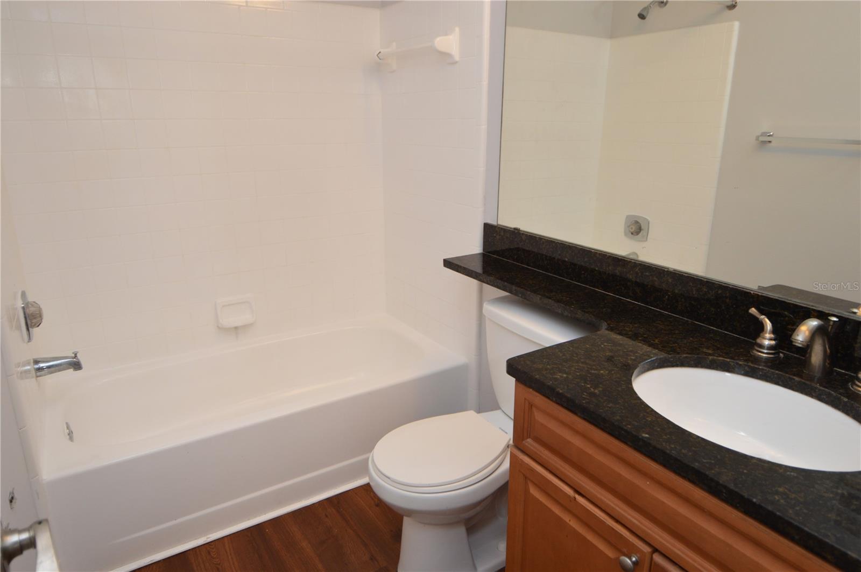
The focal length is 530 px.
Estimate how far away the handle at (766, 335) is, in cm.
115.4
